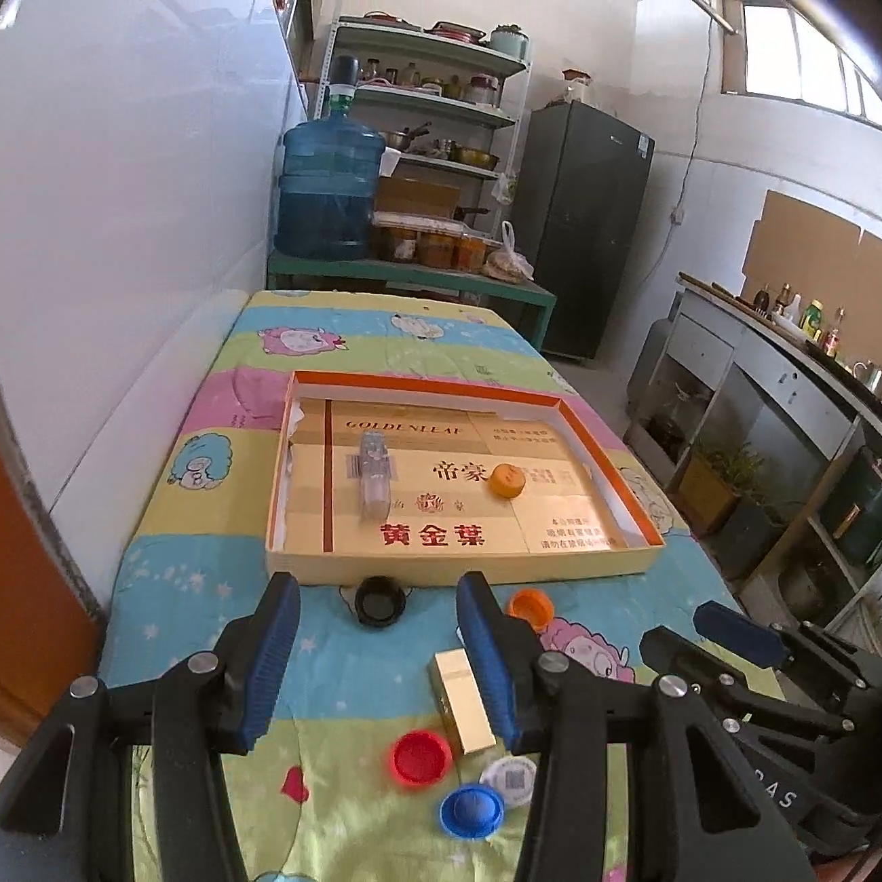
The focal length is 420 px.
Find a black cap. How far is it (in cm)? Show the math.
Pixel: (378, 600)
Opposite edges: (354, 602), (405, 602)
Apparent size = 405 - 354 = 51 px
True size: about 3.0 cm
Distance from the camera = focal length * true size / apparent size = 420 * 3.0 / 51 = 24.7 cm
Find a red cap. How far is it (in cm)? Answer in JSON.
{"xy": [421, 756], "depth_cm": 17.4}
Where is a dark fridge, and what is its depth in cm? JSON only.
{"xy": [581, 230], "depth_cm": 167.9}
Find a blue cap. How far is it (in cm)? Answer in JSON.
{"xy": [471, 809], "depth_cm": 14.8}
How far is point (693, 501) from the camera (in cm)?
115.3
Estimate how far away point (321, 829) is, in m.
0.139
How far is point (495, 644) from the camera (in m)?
0.085
